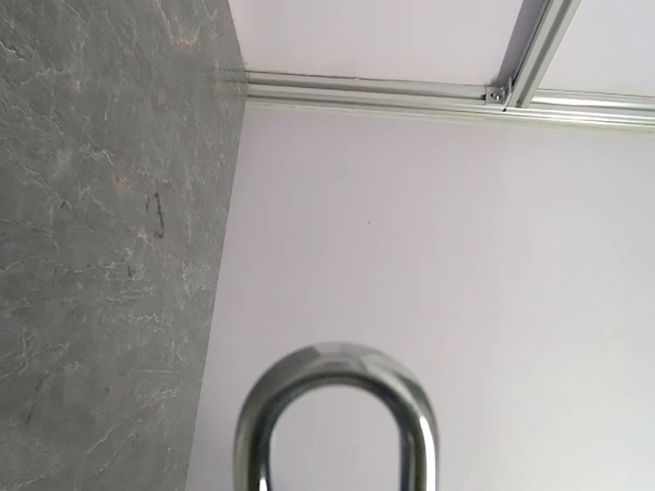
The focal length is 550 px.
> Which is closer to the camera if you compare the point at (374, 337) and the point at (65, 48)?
point at (65, 48)
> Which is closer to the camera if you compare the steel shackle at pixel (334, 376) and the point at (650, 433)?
steel shackle at pixel (334, 376)
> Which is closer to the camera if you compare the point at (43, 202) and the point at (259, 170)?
point at (43, 202)
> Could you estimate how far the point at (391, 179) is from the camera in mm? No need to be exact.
804
